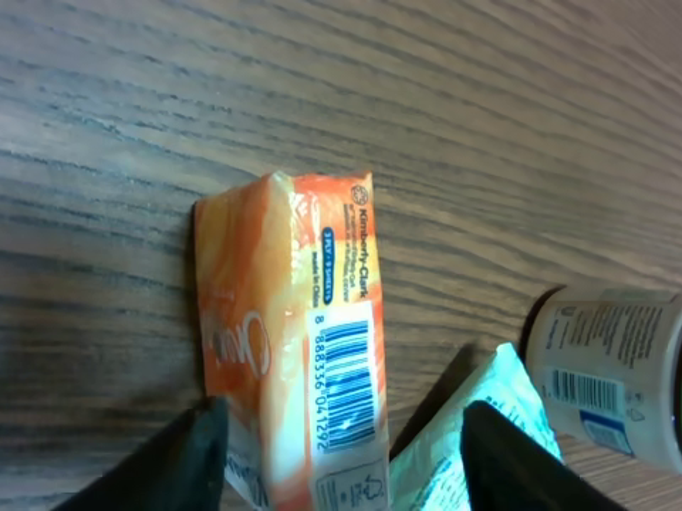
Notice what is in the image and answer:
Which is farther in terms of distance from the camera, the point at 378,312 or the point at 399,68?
the point at 399,68

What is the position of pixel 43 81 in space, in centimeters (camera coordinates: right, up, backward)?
(-7.0, 4.1, -10.8)

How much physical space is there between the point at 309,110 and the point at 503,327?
0.397ft

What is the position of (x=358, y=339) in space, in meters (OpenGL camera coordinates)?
(0.004, -0.017, -0.093)

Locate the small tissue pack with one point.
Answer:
[303, 341]

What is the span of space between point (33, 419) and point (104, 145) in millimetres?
67

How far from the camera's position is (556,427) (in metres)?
0.20

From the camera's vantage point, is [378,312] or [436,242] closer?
[378,312]

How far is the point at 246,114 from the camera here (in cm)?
13.5

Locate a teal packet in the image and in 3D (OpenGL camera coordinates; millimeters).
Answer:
(512, 381), at (61, -45, -163)

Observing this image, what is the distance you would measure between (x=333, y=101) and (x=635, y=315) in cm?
13.6

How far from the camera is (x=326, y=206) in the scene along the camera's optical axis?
87mm

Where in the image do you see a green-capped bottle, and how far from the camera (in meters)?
(667,376), 0.151 meters

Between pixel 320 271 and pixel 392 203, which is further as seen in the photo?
pixel 392 203

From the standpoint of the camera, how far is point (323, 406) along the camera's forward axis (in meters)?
0.09

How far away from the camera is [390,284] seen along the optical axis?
16.3 centimetres

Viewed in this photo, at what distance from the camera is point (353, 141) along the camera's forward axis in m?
0.15

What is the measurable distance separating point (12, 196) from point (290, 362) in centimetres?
7.6

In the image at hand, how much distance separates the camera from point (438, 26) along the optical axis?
0.18 meters

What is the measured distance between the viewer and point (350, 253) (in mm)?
90
